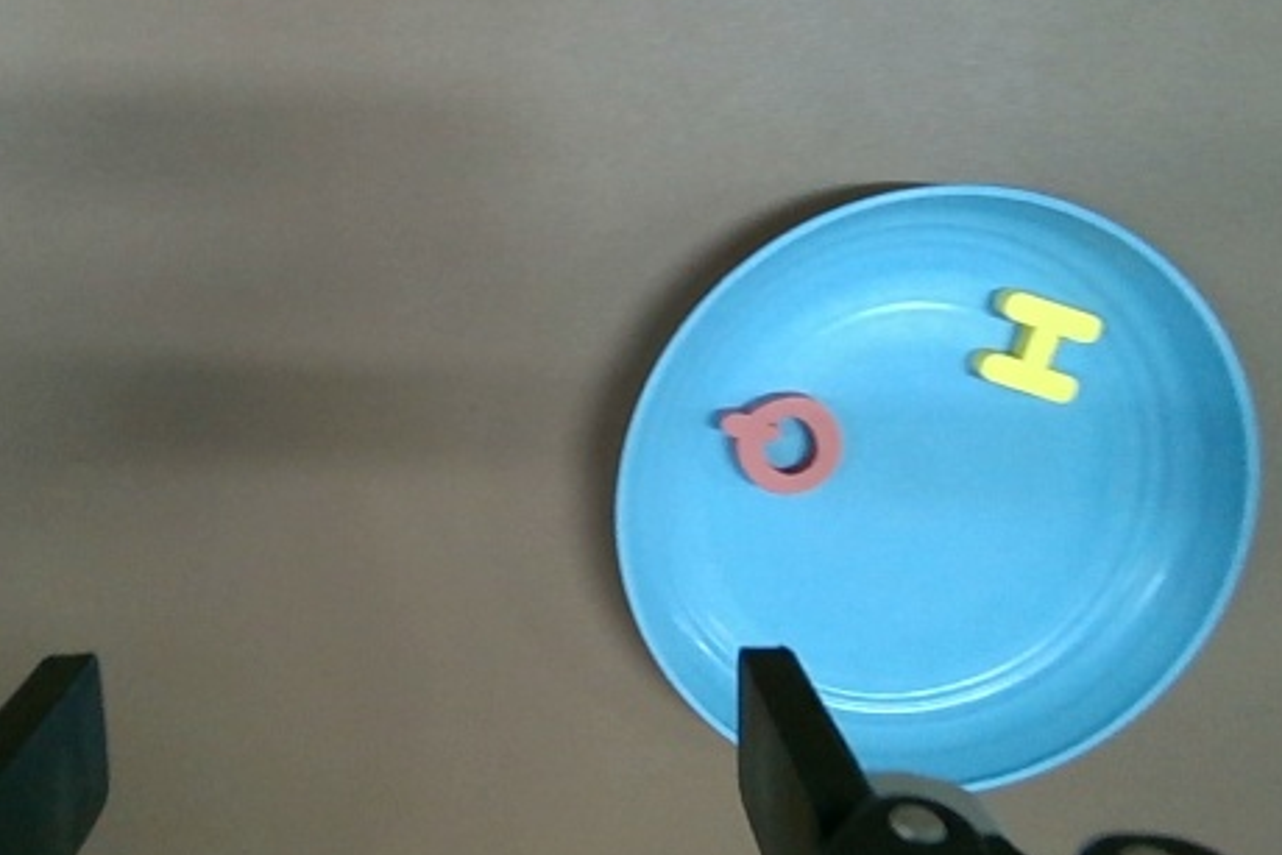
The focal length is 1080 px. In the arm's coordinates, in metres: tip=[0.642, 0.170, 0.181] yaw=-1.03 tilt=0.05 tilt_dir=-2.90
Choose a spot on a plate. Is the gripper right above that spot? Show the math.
Plate: pixel (1155, 605)
Going straight down, the gripper lands at: (462, 367)
Offset right in the picture ≈ 0.221 m
Offset up in the picture ≈ -0.078 m
Picture right, in the arm's axes = (cos(yaw), sin(yaw)) = (cos(-1.03), sin(-1.03)) = (0.515, -0.857)
Picture up, in the arm's axes = (-sin(yaw), cos(yaw)) = (0.857, 0.515)
Move = offset right × picture right + offset up × picture up = 0.221 × (0.515, -0.857) + (-0.078) × (0.857, 0.515) = (0.047, -0.230) m
New position = tip + move = (0.642, 0.170) + (0.047, -0.230) = (0.689, -0.060) m
Length of the move = √(0.047² + (-0.230)²) = 0.235 m
Lined up (within 0.02 m)? 0.235 ≥ 0.02, so no
